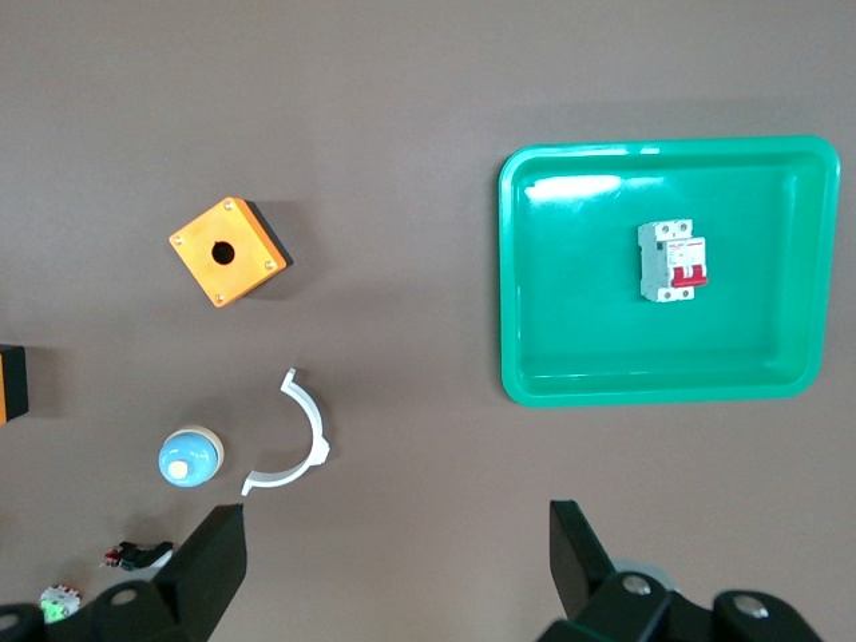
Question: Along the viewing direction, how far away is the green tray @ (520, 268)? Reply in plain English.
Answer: From where the picture was taken, the green tray @ (520, 268) is about 0.542 metres away.

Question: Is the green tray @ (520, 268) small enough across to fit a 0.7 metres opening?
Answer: Yes

